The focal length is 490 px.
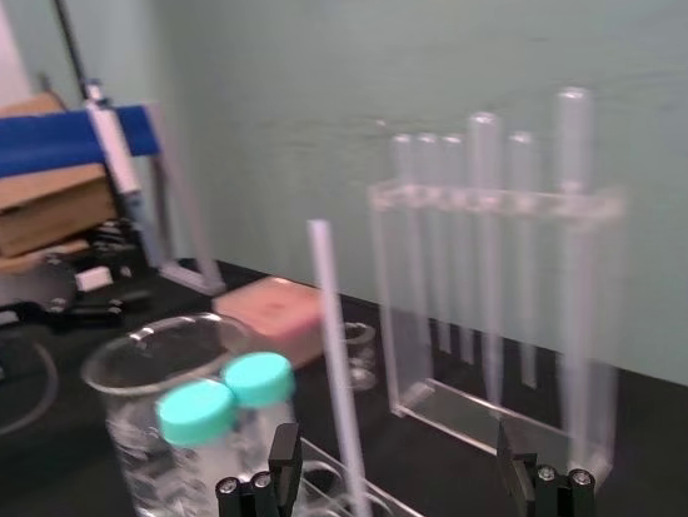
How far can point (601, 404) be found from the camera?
29.2 centimetres

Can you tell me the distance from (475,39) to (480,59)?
0.028 meters

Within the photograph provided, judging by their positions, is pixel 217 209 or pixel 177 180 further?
pixel 217 209

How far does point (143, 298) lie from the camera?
42.5 cm

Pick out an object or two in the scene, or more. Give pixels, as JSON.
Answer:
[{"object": "rod", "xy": [340, 384]}]

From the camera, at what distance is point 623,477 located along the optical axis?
0.304m

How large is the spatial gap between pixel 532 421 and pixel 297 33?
83.3 centimetres

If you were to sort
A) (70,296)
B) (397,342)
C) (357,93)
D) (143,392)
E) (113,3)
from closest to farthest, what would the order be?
(143,392), (397,342), (70,296), (357,93), (113,3)

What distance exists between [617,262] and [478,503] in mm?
463

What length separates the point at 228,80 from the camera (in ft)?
3.783

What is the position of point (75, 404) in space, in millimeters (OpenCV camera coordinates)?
(-260, 142, 486)

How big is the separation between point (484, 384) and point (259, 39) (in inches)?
34.52

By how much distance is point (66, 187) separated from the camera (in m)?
1.761

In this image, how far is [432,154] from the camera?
12.31 inches

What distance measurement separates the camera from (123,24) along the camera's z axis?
1430 millimetres

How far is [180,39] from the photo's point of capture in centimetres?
124.0

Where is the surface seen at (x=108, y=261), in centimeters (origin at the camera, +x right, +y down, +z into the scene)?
(-22.5, 0.2, 48.2)

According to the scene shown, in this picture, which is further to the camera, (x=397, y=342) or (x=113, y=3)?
(x=113, y=3)
